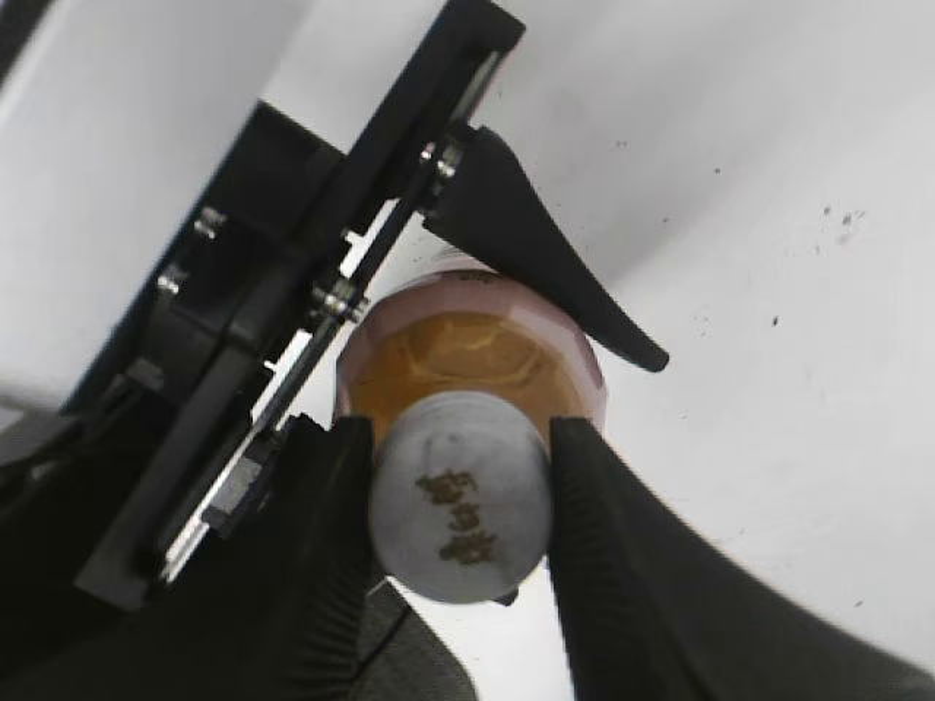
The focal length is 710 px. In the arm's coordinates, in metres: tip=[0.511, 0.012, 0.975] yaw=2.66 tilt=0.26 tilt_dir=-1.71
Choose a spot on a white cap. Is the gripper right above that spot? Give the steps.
White cap: at (463, 511)
Spot straight below the gripper: (464, 474)
Offset right in the picture ≈ 0.001 m
Offset up in the picture ≈ 0.002 m
Picture right, in the arm's axes = (cos(yaw), sin(yaw)) = (cos(2.66), sin(2.66)) = (-0.886, 0.463)
Picture up, in the arm's axes = (-sin(yaw), cos(yaw)) = (-0.463, -0.886)
Move = offset right × picture right + offset up × picture up = 0.001 × (-0.886, 0.463) + 0.002 × (-0.463, -0.886) = (-0.002, -0.001) m
Goal = tip + move = (0.511, 0.012) + (-0.002, -0.001) = (0.509, 0.011) m
Length of the move = √((-0.002)² + (-0.001)²) = 0.002 m
Lined up (within 0.02 m)? 0.002 < 0.02, so yes
